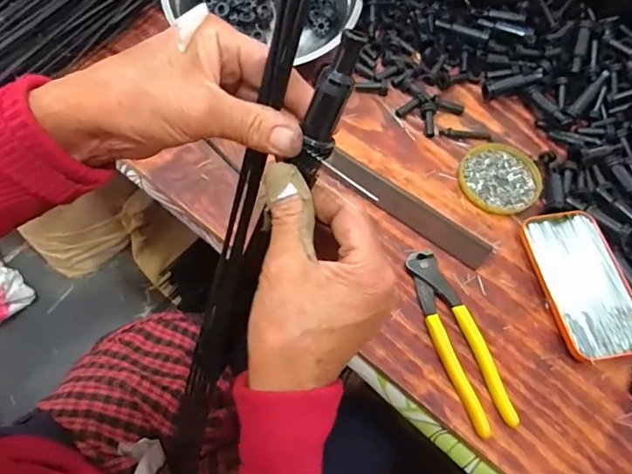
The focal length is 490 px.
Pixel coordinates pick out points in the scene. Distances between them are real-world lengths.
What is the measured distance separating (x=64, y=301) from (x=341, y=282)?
116.5cm

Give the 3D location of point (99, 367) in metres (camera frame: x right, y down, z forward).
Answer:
(-0.252, 0.152, 0.564)

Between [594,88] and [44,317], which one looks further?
[44,317]

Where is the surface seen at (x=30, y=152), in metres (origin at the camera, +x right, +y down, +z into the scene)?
(-0.152, -0.045, 0.257)

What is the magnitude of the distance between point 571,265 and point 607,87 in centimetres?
24.1

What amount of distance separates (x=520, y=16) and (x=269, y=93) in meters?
0.49

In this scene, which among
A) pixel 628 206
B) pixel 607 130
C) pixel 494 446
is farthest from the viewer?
pixel 607 130

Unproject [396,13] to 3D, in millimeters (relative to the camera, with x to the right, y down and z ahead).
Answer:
(105, -289, 630)

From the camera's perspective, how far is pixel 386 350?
42.9 centimetres

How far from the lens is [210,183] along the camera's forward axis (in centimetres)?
50.6

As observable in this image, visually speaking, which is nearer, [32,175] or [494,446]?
[32,175]

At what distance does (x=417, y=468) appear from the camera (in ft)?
3.50

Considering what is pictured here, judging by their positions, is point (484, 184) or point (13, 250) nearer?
point (484, 184)

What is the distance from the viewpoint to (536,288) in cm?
47.3

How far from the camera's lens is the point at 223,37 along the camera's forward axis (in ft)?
0.85

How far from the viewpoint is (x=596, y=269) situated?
47.3 centimetres

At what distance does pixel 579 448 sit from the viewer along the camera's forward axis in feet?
1.33

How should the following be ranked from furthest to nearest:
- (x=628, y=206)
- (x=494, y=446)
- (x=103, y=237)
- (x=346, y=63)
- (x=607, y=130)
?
(x=103, y=237), (x=607, y=130), (x=628, y=206), (x=494, y=446), (x=346, y=63)

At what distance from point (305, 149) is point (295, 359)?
0.366 ft

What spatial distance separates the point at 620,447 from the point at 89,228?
3.608 ft

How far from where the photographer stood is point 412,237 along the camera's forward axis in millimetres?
490

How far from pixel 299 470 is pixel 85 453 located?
13.92 inches

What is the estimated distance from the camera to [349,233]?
0.852 feet
